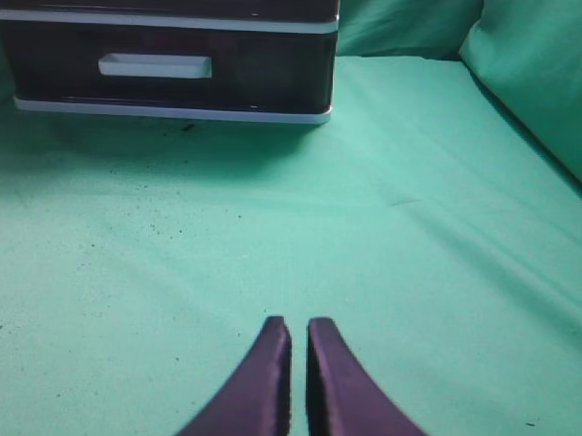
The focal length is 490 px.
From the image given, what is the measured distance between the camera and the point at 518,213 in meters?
0.35

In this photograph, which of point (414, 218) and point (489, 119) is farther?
point (489, 119)

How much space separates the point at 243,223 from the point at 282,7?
0.631 ft

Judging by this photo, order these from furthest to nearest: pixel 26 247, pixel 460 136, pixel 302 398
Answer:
pixel 460 136, pixel 26 247, pixel 302 398

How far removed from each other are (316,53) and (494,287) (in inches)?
10.16

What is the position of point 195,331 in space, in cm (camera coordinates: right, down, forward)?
(-5.2, 6.2, 26.9)

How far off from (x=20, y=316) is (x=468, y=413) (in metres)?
0.24

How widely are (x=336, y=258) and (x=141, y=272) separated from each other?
0.400 feet

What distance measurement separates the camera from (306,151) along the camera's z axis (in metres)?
0.42

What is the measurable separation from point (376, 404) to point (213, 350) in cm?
19.2

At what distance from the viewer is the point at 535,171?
0.40 meters

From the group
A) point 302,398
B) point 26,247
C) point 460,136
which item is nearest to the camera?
point 302,398

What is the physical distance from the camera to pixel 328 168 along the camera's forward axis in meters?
0.40

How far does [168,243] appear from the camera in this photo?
327mm

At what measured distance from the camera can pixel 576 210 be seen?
0.36m

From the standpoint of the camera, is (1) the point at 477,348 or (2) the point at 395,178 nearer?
(1) the point at 477,348

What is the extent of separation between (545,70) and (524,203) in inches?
6.11

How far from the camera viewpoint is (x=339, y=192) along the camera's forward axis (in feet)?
1.22

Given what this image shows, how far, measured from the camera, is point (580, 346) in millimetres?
258

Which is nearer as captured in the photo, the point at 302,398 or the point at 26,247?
the point at 302,398

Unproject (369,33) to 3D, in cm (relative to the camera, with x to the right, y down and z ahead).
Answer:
(9.5, -22.3, 58.2)

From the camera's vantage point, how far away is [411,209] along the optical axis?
356 millimetres

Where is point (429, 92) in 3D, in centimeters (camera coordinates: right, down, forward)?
(14.9, -13.4, 51.9)
